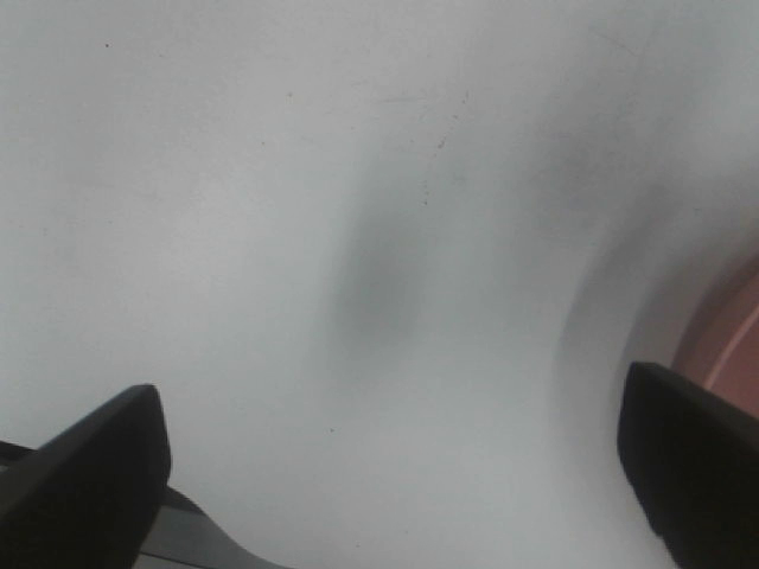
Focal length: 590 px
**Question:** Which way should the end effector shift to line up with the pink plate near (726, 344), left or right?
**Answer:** right

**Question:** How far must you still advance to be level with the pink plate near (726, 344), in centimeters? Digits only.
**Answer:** 9.2

